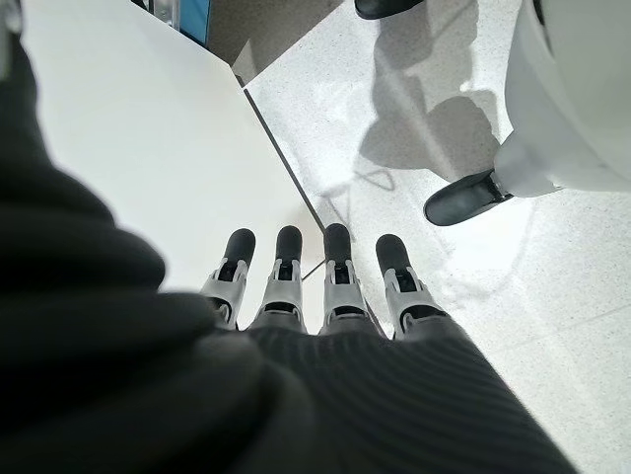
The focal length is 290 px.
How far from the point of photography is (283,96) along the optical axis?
59.6 cm

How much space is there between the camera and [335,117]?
0.57m

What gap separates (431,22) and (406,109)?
14.2 cm

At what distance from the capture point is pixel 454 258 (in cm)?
52.6

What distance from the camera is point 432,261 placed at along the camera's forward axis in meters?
0.54

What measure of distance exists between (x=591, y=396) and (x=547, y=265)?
23.5 cm

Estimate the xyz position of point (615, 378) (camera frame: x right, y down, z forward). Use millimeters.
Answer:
(537, 228, 459)

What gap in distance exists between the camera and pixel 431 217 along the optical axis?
1.691 ft

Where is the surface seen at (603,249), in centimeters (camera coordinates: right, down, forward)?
(50.0, 1.6, 45.4)

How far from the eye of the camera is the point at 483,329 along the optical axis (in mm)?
522

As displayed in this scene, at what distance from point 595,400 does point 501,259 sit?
0.28m

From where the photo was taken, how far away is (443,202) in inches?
19.69

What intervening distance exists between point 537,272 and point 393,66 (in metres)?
0.43

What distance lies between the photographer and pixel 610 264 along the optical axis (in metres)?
0.45

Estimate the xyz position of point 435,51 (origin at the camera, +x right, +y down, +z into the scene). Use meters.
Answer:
(0.250, -0.320, 0.499)

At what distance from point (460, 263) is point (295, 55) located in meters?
0.50

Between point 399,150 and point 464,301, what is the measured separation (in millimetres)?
298

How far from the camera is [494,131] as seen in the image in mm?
483
